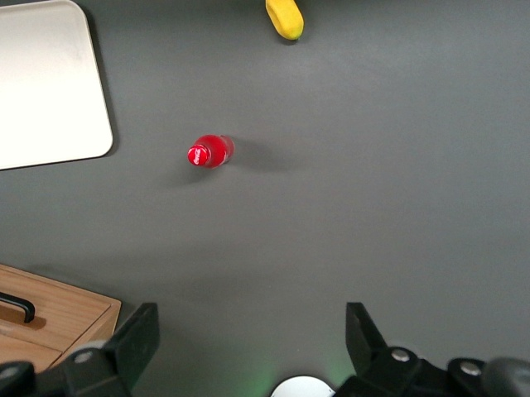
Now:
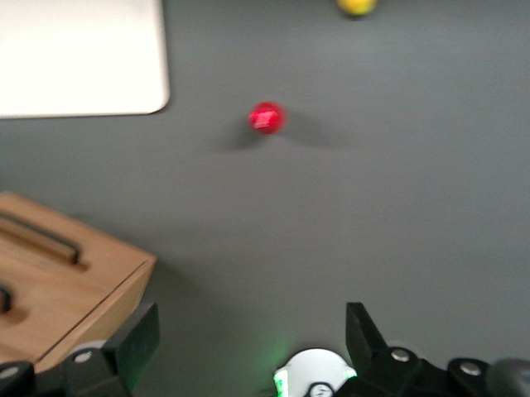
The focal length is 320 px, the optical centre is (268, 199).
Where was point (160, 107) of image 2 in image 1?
[108, 150]
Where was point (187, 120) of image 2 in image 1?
[137, 159]
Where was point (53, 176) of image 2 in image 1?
[5, 231]
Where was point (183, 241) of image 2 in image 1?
[147, 282]
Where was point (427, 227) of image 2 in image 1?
[393, 239]
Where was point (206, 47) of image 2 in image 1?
[147, 86]
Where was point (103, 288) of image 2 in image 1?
[58, 345]
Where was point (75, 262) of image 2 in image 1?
[28, 321]
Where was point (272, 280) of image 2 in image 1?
[244, 312]
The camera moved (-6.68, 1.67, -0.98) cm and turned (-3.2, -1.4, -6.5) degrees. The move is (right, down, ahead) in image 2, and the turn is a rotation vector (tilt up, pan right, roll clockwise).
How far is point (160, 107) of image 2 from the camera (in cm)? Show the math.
Same point in image 1: (108, 150)
Lens distortion: small
With the camera's turn undone = (108, 150) rotated by (3.2, 1.4, 6.5) degrees = (123, 115)
Disparity in x = 123 - 160 = -37 px
Pixels from centre = 123 - 268 = -145 px
Depth = (focal length * move right - pixels from centre * move ahead) / disparity = (320 * (-6.68) - (-145) * (-0.98)) / (-37) = (-2137.6 - 142.1) / (-37) = -2279.7 / (-37) = 61.6 cm
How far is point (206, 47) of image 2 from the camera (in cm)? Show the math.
Same point in image 1: (147, 86)
Lens distortion: small
With the camera's turn undone = (147, 86) rotated by (3.2, 1.4, 6.5) degrees = (168, 54)
Disparity in x = 168 - 206 = -38 px
Pixels from centre = 168 - 268 = -100 px
Depth = (focal length * move right - pixels from centre * move ahead) / disparity = (320 * (-6.68) - (-100) * (-0.98)) / (-38) = (-2137.6 - 98) / (-38) = -2235.6 / (-38) = 58.8 cm
